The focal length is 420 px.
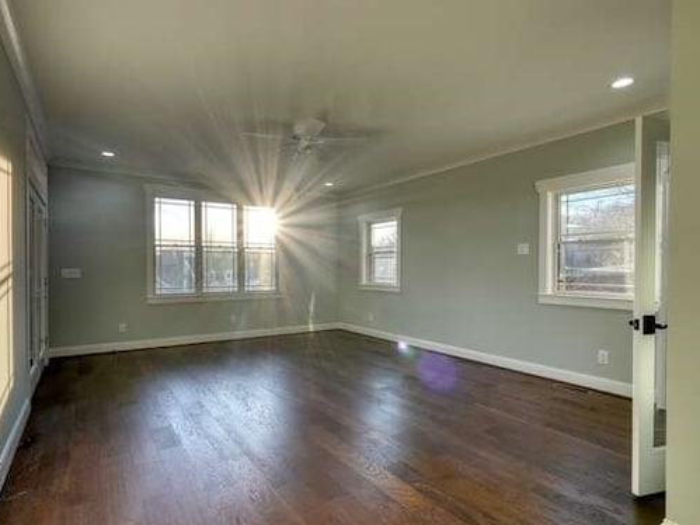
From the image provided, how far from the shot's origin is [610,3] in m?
2.36

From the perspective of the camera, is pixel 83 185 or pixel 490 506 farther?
pixel 83 185

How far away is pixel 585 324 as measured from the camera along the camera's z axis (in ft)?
14.2

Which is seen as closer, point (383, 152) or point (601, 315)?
point (601, 315)

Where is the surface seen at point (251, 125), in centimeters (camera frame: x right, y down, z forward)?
(-94, -129, 398)

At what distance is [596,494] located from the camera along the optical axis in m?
2.30

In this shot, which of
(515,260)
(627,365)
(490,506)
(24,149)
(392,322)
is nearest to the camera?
(490,506)

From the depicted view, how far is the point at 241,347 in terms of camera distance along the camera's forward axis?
604 centimetres

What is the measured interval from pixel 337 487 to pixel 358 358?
3.17 meters

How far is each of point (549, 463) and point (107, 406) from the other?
11.2ft

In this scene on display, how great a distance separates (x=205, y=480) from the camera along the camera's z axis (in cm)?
230

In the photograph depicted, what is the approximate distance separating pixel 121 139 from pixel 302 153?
1919 mm

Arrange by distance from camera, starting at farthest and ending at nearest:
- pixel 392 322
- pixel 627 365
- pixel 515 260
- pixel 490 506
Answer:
pixel 392 322 → pixel 515 260 → pixel 627 365 → pixel 490 506

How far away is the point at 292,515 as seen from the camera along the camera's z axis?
2.01 metres

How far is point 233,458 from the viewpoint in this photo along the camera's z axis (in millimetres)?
2581

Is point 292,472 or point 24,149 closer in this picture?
point 292,472

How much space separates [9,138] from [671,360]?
3.77 meters

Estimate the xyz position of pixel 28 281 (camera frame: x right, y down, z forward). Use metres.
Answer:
(-2.65, 0.16, 3.29)

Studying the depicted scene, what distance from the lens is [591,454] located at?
2.80 metres

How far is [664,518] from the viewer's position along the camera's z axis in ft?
6.72

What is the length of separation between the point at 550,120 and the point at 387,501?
3570 mm

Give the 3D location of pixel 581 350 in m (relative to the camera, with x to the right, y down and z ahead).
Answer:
(2.28, 0.88, 4.36)

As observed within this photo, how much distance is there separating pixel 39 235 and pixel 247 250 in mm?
3113
